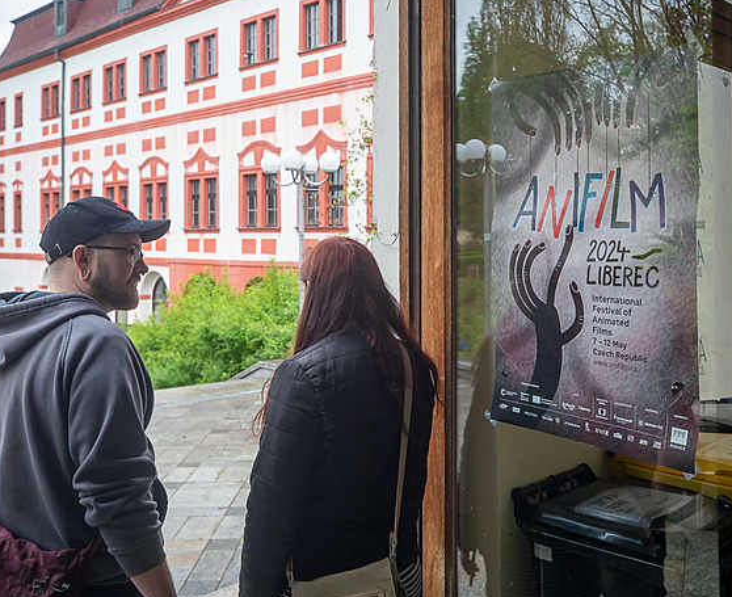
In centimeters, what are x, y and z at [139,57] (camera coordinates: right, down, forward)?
(-549, -586, 1930)

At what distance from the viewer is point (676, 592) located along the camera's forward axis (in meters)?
1.60

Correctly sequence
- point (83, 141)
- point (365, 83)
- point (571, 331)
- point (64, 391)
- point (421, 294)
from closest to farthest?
point (64, 391) → point (571, 331) → point (421, 294) → point (365, 83) → point (83, 141)

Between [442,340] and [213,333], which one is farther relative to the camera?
[213,333]

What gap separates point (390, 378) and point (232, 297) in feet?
40.4

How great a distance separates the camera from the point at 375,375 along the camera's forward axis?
154 cm

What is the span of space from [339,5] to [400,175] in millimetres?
14497

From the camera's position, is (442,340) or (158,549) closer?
(158,549)

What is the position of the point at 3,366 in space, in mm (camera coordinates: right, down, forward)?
(-679, 127, 1501)

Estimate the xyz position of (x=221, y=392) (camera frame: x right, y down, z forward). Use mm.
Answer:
(-1516, 988, 8356)

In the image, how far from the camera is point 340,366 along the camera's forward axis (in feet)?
4.91

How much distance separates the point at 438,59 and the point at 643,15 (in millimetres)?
545

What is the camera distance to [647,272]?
5.30ft

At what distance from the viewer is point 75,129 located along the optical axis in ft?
64.0

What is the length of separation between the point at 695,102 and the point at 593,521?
0.91m

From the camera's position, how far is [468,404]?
204 centimetres

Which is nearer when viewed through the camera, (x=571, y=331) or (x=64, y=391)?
(x=64, y=391)

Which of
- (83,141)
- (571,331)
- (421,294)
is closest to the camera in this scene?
(571,331)

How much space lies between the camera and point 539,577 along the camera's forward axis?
1893mm

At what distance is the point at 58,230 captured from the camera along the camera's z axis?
1637mm

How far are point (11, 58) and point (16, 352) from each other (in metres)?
13.7

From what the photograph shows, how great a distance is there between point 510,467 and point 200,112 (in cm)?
1761

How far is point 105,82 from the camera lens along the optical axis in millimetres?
19343
